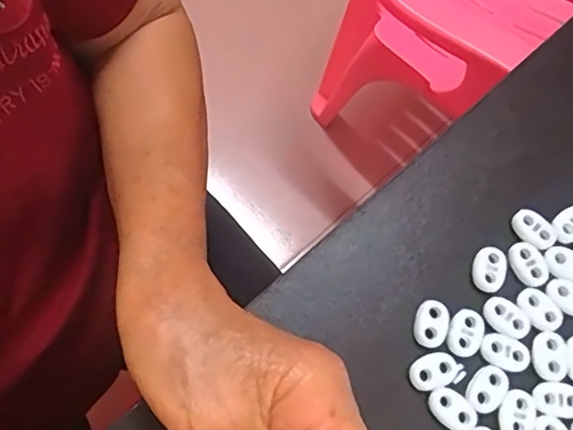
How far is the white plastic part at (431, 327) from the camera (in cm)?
26.1
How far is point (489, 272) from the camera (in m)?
0.267
